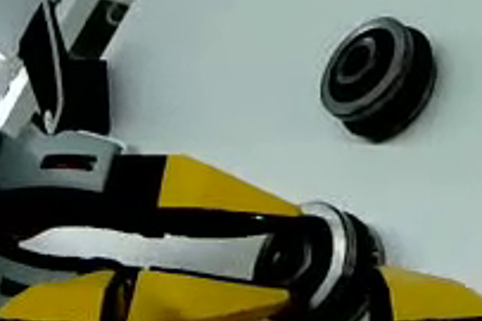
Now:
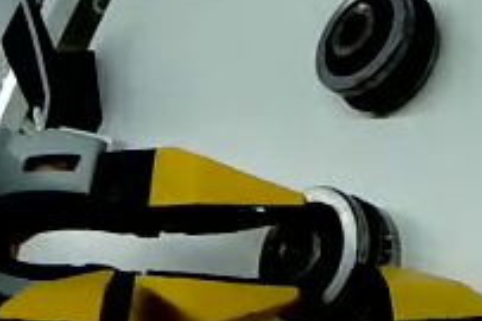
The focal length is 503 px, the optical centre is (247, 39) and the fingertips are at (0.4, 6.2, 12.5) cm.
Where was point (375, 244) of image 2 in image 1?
[362, 257]
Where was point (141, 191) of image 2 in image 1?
[150, 193]
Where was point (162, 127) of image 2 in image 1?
[170, 137]
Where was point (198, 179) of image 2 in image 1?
[204, 186]
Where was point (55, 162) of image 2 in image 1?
[72, 162]
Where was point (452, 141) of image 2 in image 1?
[438, 168]
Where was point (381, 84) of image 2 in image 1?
[377, 112]
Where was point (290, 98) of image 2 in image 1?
[293, 119]
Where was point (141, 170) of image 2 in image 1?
[152, 173]
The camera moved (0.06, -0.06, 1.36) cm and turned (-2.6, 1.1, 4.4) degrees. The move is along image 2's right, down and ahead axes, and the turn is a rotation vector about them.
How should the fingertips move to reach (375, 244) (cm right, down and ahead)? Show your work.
Same point in image 1: (362, 257)
Lens distortion: large, but it has little effect on this depth
With the camera's turn undone = (362, 257) rotated by (2.6, -1.1, -4.4) degrees = (365, 221)
Shift in y = 221 − 244 = -23 px
Pixels from centre = 221 − 39 = 182 px
Depth = (focal length × move down − pixels from centre × move ahead) ÷ shift = (503 × (-0.06) − 182 × 1.36) ÷ (-23) = (-30.18 − 247.52) ÷ (-23) = -277.7 ÷ (-23) = 12.1 cm
Right of the camera ≈ 3.3 cm
Down from the camera ≈ 5.3 cm
Offset = (right, down, depth) − fingertips = (3.3, 5.3, 12.1) − (0.4, 6.2, 12.5) = (2.9, -0.9, -0.4) cm
Is that point where the fingertips would close? maybe
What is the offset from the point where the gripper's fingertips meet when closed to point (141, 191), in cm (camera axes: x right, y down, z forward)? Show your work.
Same point in image 1: (150, 193)
Lens distortion: small
With the camera's turn undone = (150, 193) rotated by (2.6, -1.1, -4.4) degrees = (152, 176)
Shift in y = 176 − 191 = -15 px
Pixels from centre = 176 − 39 = 137 px
Depth = (focal length × move down − pixels from centre × move ahead) ÷ shift = (503 × (-0.06) − 137 × 1.36) ÷ (-15) = (-30.18 − 186.32) ÷ (-15) = -216.5 ÷ (-15) = 14.4 cm
Right of the camera ≈ -3.2 cm
Down from the camera ≈ 4.6 cm
Offset = (right, down, depth) − fingertips = (-3.2, 4.6, 14.4) − (0.4, 6.2, 12.5) = (-3.6, -1.6, 1.9) cm
Is that point where the fingertips would close? no
